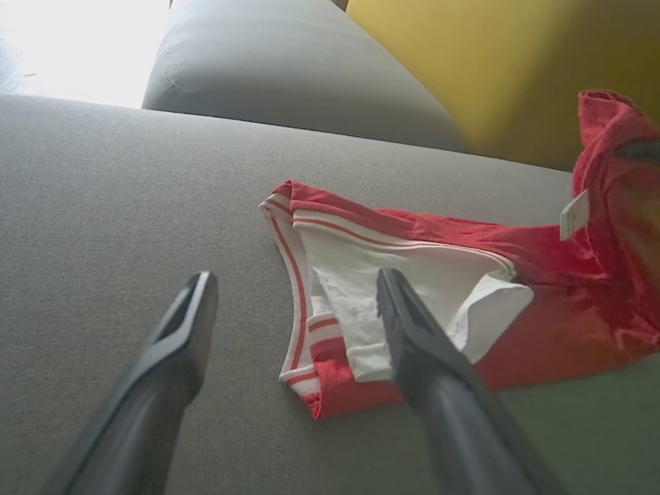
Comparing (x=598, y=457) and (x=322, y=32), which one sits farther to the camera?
(x=322, y=32)

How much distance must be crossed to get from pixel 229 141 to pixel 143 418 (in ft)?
1.219

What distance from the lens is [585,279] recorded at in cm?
32.3

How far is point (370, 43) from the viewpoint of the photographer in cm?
101.5

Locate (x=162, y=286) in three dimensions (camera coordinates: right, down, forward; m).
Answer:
(-0.102, 0.024, 0.239)

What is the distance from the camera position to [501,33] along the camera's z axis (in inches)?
29.93

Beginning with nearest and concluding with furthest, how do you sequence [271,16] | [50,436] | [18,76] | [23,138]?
1. [50,436]
2. [23,138]
3. [271,16]
4. [18,76]

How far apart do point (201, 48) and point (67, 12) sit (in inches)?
62.88

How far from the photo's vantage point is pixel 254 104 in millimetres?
617

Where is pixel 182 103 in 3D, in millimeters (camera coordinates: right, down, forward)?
(-219, -216, 589)

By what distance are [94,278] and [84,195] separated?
0.085 meters

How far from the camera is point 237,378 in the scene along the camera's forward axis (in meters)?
0.214

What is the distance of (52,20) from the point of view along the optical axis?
1.607 m

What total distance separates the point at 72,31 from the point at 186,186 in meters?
1.790

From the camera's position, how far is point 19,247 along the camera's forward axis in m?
0.232

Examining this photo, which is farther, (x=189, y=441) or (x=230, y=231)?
(x=230, y=231)

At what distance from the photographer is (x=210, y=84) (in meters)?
0.604

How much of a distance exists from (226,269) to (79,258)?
0.091 m

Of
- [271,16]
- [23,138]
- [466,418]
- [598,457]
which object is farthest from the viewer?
[271,16]

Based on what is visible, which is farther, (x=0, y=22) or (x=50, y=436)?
(x=0, y=22)

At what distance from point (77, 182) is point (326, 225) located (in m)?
0.190

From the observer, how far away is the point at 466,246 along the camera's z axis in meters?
0.299

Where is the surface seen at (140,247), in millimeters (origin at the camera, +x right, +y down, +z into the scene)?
(-124, 0, 258)
